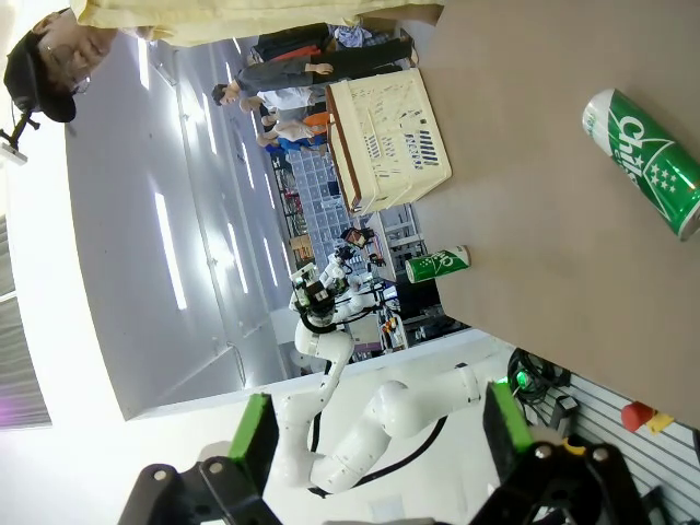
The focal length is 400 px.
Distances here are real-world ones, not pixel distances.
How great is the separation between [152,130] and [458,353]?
3.46 metres

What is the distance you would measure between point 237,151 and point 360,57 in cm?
291.9

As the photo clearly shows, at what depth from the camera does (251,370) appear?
4.42 m

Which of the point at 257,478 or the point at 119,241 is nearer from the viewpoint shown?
the point at 257,478

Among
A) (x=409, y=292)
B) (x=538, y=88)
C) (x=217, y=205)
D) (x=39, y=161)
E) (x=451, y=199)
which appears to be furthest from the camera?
(x=217, y=205)

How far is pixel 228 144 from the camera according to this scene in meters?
5.15

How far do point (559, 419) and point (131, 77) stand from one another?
4.15 metres

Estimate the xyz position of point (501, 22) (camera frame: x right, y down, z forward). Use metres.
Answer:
(0.177, -0.302, 0.393)

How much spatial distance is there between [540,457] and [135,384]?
2.79 metres

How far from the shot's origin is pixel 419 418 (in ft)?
2.95

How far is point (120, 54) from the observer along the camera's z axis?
2895 millimetres

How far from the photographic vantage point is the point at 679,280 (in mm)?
244

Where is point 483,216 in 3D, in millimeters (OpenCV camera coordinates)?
(219, -94, 650)

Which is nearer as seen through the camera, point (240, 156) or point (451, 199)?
point (451, 199)

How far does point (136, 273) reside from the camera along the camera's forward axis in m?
2.71

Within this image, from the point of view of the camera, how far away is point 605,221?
1.088 ft

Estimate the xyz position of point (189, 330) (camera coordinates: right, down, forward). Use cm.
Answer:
(-149.1, 53.6, 333.5)

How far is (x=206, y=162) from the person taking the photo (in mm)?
4722

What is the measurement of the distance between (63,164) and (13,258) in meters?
0.76

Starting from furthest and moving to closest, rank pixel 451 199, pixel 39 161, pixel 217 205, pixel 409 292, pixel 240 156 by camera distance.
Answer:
1. pixel 240 156
2. pixel 217 205
3. pixel 409 292
4. pixel 39 161
5. pixel 451 199

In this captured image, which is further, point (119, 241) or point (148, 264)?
point (148, 264)

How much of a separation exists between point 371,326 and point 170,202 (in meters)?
2.41

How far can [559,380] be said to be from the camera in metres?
0.73
